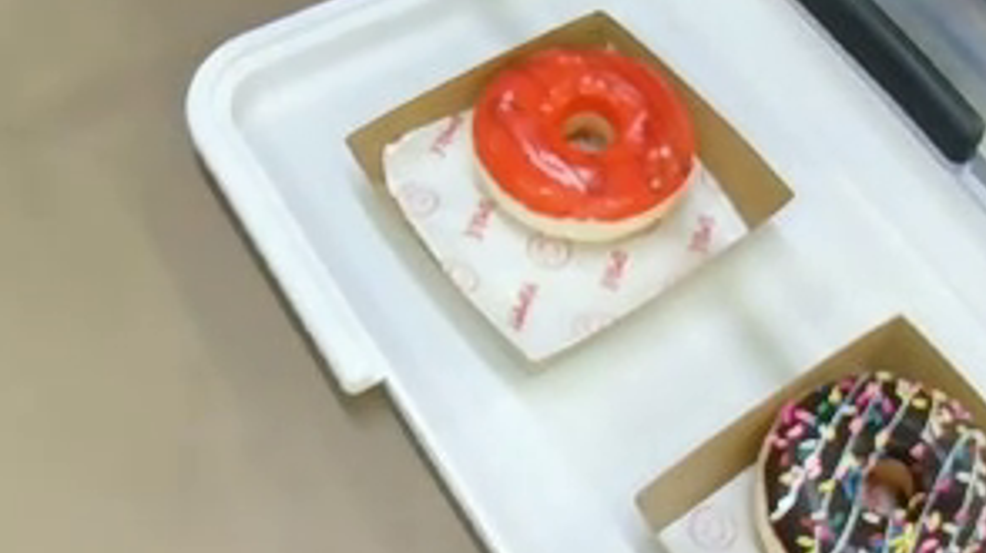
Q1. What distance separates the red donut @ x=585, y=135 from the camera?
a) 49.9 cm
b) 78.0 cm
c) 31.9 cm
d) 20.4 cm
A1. a)

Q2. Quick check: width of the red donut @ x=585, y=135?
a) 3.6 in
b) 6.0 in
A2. a)

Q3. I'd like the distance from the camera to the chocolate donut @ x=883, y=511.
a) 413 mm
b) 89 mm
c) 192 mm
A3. a)

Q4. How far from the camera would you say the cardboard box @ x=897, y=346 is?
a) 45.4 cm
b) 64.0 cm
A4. a)

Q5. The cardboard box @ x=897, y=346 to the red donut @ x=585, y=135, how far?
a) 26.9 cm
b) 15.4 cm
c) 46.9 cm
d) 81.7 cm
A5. b)

